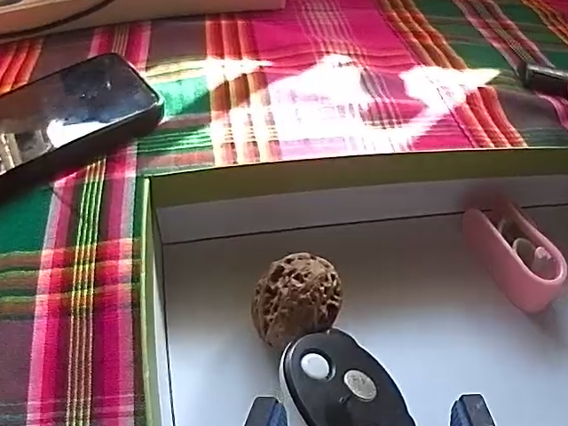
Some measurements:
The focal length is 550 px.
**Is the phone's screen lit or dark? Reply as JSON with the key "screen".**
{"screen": "dark"}

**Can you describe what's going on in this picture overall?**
A gripper's tips show at the bottom edge, over a shallow white-lined tray with green edges holding a walnut, a black fob with two light buttons and a pink loop-shaped object. The tray sits on a colourful plaid cloth with bright sunlight falling across it. A dark phone lies on the cloth to the left.

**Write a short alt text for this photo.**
A walnut, a black remote fob and a pink object lie in a shallow tray on a bright plaid cloth.

**I'm about to grab the walnut at <297, 298>. How wide is it?**
Approximately 3.0 centimetres.

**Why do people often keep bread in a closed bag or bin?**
To stop it drying out.

